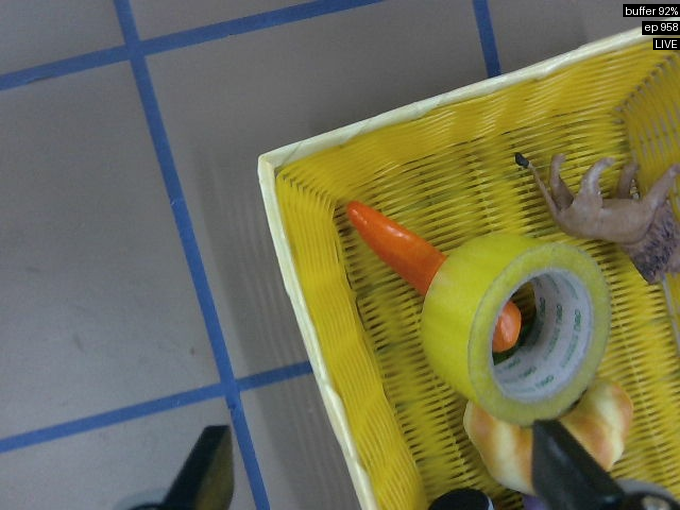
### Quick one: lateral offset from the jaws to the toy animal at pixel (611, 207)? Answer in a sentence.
The left/right gap between the gripper fingers and the toy animal at pixel (611, 207) measures 16.5 centimeters to the right.

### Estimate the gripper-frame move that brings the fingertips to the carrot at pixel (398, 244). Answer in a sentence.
The fingertips will meet the carrot at pixel (398, 244) after a gripper-frame move of 2.4 centimeters to the right, 4.6 centimeters up and 16.7 centimeters forward.

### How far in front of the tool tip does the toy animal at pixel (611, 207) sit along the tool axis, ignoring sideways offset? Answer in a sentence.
To be level with the toy animal at pixel (611, 207), the gripper must still advance 17.4 centimeters.

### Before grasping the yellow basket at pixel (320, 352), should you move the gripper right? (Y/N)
N

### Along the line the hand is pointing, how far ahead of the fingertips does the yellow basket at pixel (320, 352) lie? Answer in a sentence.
Along where the gripper points, the separation between its tips and the yellow basket at pixel (320, 352) is 12.9 centimeters.

